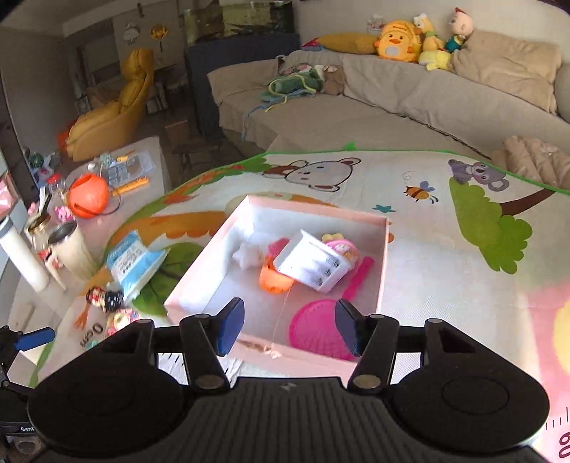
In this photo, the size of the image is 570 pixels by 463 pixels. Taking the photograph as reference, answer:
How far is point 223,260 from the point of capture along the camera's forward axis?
12.97 inches

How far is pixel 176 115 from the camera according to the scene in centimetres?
301.7

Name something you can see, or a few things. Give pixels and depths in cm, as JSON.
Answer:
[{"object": "pink disc", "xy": [315, 329], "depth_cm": 27.1}, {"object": "pink box", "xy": [381, 271], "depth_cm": 24.9}, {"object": "small white star-shaped toy", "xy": [248, 256], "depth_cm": 34.2}, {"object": "white USB hub", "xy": [314, 265], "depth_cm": 29.6}, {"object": "orange toy", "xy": [274, 280], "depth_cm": 29.1}]

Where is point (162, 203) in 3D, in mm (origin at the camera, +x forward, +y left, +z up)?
(603, 312, 89)

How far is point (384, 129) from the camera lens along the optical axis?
0.944m

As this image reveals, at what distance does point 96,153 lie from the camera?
4.890 feet

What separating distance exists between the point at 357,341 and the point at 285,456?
6.4 centimetres

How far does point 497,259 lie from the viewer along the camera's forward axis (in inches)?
12.85

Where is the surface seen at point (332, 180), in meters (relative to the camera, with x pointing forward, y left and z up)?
(0.649, -0.110, 0.148)

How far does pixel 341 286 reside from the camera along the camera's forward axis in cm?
31.5

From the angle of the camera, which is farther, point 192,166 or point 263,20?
point 263,20

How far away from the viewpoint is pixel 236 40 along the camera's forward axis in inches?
66.33

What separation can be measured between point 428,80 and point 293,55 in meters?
1.213

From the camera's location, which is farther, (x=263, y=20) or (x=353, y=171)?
(x=263, y=20)

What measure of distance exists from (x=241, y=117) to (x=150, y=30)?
15.188 ft

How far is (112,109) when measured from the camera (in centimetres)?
151.0

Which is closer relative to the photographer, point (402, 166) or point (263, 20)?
point (402, 166)

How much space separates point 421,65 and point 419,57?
0.050 meters
